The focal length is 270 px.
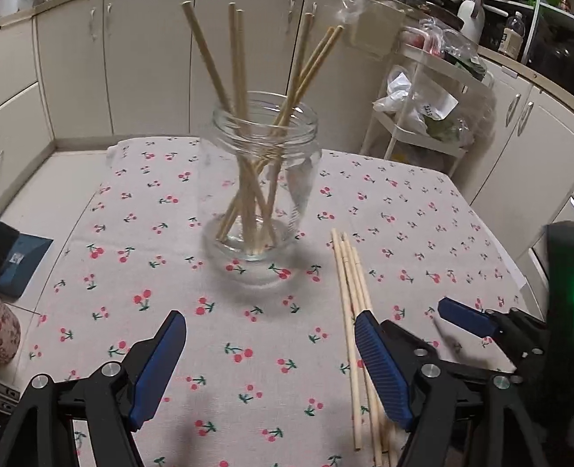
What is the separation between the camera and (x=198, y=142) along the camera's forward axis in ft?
1.082

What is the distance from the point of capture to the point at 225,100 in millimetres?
147

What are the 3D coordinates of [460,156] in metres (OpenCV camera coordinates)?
(0.685, -0.304, 0.882)

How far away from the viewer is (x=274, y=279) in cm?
21.3

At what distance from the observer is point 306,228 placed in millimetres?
261

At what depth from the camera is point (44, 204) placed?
2.391 feet

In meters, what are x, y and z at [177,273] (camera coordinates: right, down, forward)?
(-0.084, 0.031, 0.196)

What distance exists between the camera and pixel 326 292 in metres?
0.214

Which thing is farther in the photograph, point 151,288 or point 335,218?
point 335,218

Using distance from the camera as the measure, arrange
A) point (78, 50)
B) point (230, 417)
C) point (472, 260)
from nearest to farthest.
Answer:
point (230, 417) < point (472, 260) < point (78, 50)

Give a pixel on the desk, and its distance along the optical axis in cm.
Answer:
(425, 204), 33.4 cm

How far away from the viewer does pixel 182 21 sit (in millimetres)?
688

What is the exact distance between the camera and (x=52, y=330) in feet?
0.431

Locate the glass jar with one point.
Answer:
[264, 177]

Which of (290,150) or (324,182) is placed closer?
(290,150)

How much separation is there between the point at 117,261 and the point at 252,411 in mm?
154

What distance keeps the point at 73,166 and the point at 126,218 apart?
1.073m

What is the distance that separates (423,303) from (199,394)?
20.1 centimetres

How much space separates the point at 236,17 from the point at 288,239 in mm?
174
